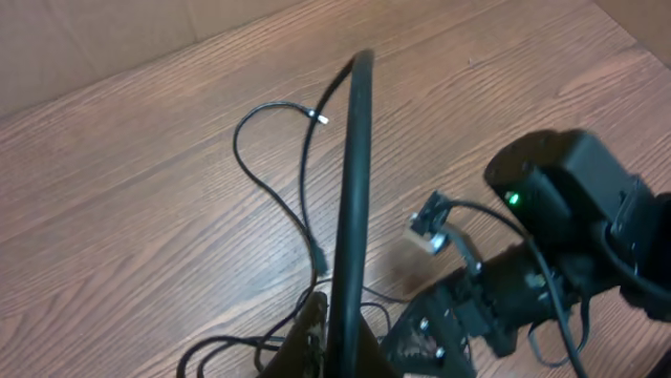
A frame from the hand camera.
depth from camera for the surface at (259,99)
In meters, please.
0.507m
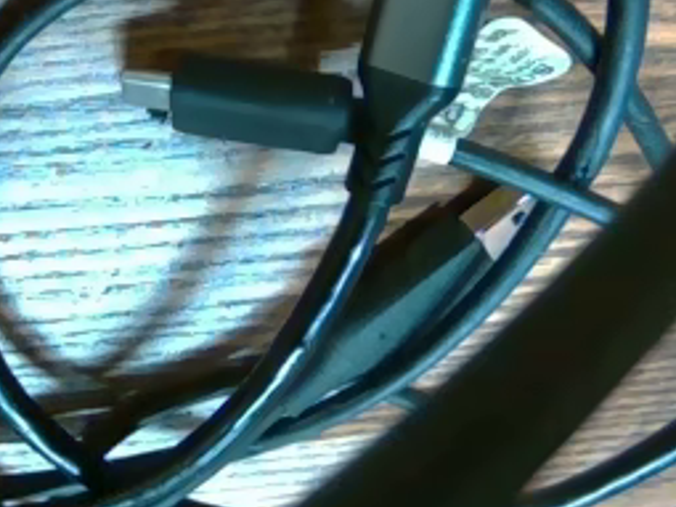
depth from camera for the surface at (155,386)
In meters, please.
0.136m
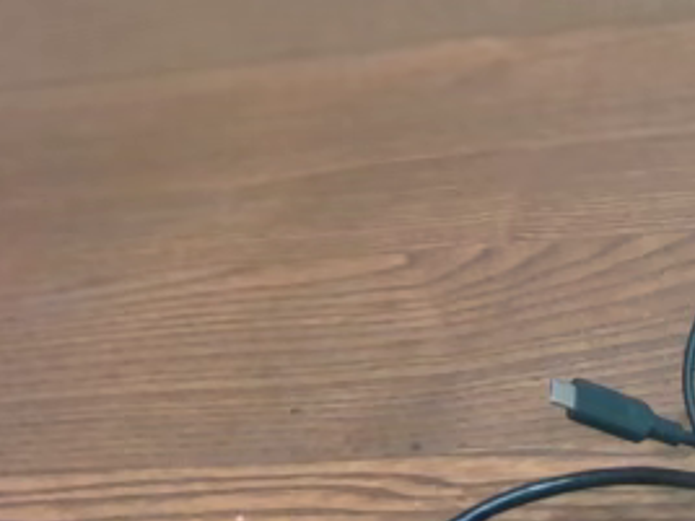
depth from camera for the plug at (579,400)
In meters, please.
0.216m
